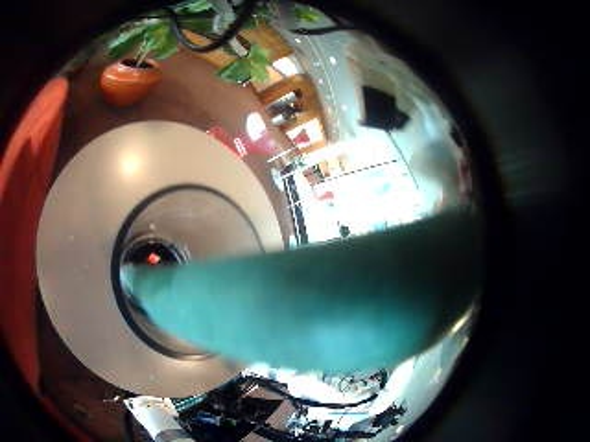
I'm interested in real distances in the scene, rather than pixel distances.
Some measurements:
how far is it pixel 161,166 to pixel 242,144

~127.9 cm

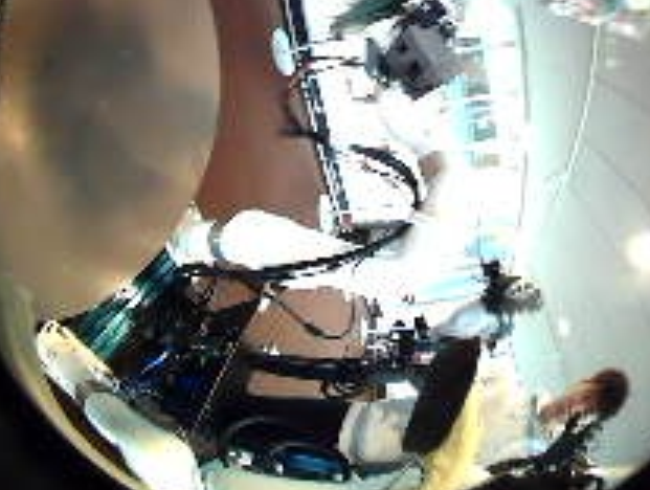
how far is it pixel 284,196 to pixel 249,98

~100.6 cm

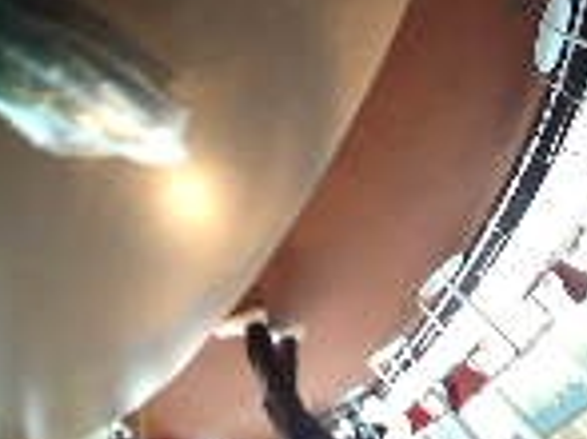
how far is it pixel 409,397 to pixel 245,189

~464.6 cm

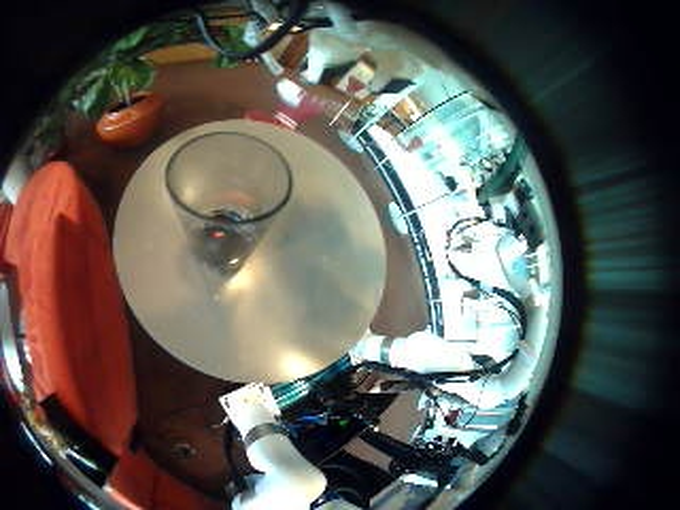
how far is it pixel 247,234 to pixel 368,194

~259.4 cm

